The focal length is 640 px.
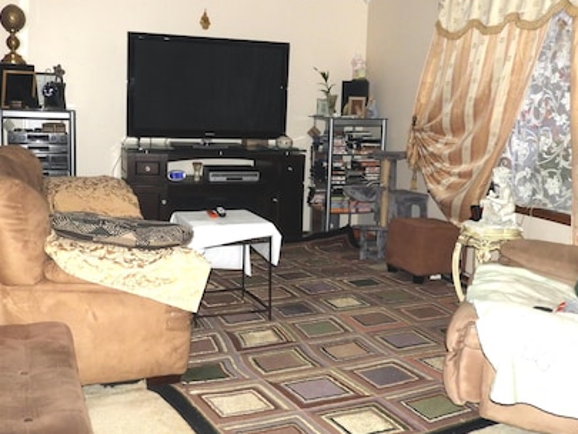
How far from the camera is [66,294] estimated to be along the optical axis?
268cm

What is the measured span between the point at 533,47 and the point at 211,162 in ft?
9.75

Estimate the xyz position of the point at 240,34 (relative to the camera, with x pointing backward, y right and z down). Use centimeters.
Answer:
(-588, -46, -171)

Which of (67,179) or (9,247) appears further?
(67,179)

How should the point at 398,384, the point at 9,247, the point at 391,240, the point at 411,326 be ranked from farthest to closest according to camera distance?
the point at 391,240 → the point at 411,326 → the point at 398,384 → the point at 9,247

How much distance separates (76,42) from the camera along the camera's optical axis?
17.5 ft

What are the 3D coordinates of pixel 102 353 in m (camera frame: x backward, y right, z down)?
(-2.76, -0.80, 0.58)

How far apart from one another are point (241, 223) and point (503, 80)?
2084 mm

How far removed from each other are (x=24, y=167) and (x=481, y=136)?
303 cm

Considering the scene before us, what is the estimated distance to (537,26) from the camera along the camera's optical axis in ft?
13.3

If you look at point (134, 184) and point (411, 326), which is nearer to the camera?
point (411, 326)

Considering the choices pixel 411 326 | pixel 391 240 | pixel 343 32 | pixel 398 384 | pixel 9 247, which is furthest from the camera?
pixel 343 32

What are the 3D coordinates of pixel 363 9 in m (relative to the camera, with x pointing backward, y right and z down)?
(-6.27, 0.74, -2.07)

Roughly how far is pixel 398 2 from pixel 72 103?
307 centimetres

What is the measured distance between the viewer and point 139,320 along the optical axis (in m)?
2.78

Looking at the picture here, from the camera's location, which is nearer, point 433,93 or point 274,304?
point 274,304

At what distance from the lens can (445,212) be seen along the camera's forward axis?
4.91 metres

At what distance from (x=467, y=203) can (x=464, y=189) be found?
0.35 ft

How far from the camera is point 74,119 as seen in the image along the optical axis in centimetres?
511

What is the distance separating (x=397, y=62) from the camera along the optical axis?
19.1 ft

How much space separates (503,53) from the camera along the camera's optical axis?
4.35 m

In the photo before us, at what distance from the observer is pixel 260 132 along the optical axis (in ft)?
19.7

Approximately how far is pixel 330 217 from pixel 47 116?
2.65m
